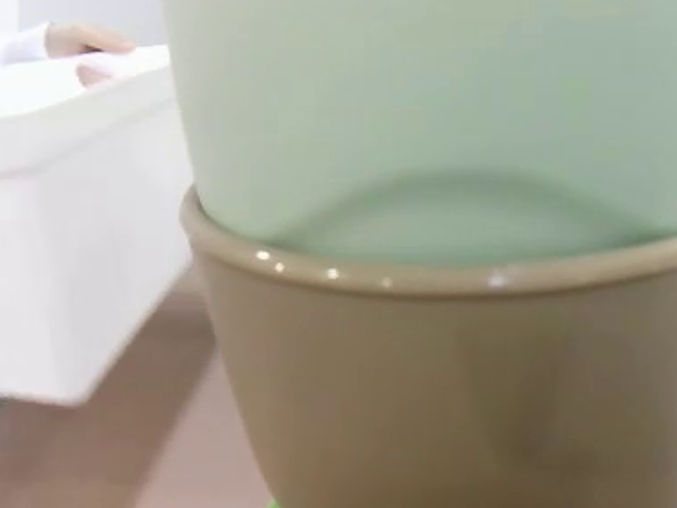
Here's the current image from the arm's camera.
is the point at (x=527, y=421) further away than 100 millimeters from cam
(A) No (B) Yes
=> A
ok so the point at (x=150, y=389) and the point at (x=292, y=263), which one is further away from the camera in this shot
(A) the point at (x=292, y=263) (B) the point at (x=150, y=389)
=> B
What depth does the camera see the point at (x=533, y=15) at?
(A) 50 millimeters (B) 101 millimeters
=> A
I need to know: is the point at (x=224, y=215) over 38 millimeters from the camera?
(A) No (B) Yes
=> B
Camera distance of the point at (x=602, y=381)?
(A) 15 millimeters (B) 30 millimeters (C) 62 millimeters
=> C
